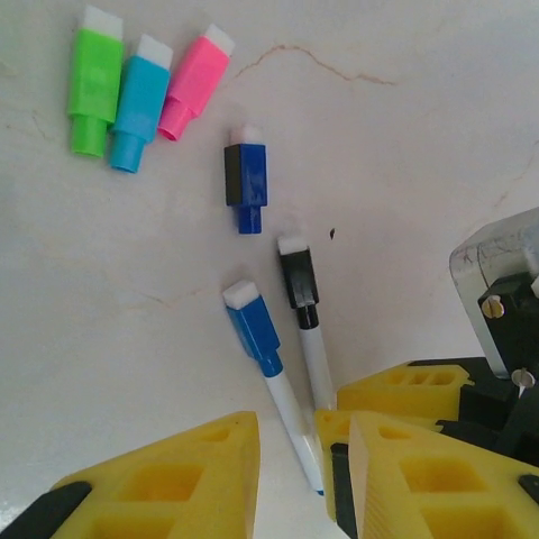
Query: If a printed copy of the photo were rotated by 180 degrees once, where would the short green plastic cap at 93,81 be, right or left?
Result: right
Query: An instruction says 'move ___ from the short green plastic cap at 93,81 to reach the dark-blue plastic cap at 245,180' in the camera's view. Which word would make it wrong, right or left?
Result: left
